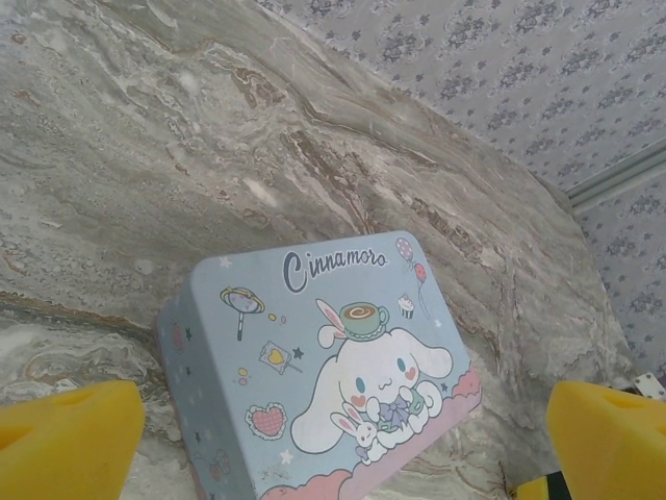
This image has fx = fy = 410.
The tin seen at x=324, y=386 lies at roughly 20.2cm from the camera.
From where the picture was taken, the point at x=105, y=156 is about 26.4cm away.
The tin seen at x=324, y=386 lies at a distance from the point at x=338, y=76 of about 39.0cm.
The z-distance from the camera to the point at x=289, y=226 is 33.4cm.
